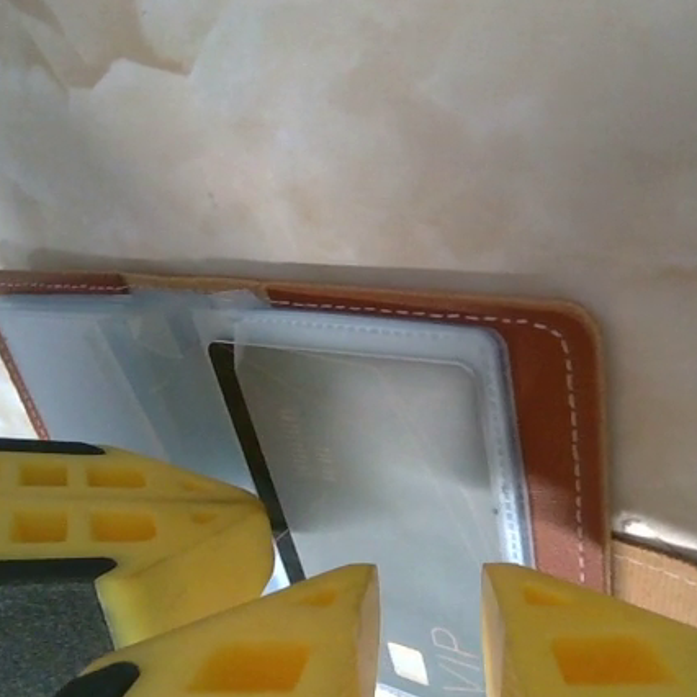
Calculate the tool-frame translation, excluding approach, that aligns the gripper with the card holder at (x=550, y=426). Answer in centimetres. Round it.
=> 2 to the right and 2 up
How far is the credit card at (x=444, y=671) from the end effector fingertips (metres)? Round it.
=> 0.05
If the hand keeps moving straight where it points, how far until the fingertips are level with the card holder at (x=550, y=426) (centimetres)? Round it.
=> 1
